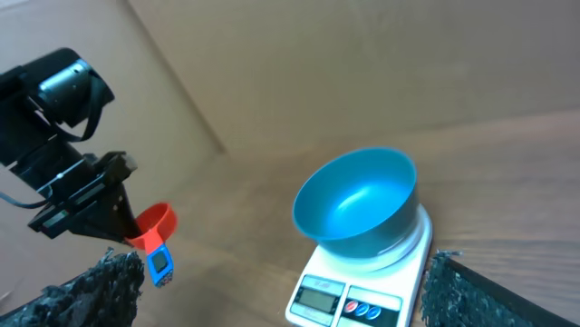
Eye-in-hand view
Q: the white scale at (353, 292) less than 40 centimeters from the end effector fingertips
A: Yes
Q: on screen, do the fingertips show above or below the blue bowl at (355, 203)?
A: The fingertips appear below the blue bowl at (355, 203) in the 2D image.
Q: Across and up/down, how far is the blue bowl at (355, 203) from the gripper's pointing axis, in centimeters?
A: It's 10.0 centimeters to the right and 16.9 centimeters down in the gripper's frame.
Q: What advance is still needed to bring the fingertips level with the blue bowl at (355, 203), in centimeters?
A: 30.7 centimeters more.
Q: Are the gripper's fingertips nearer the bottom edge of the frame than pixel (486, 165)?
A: Yes.
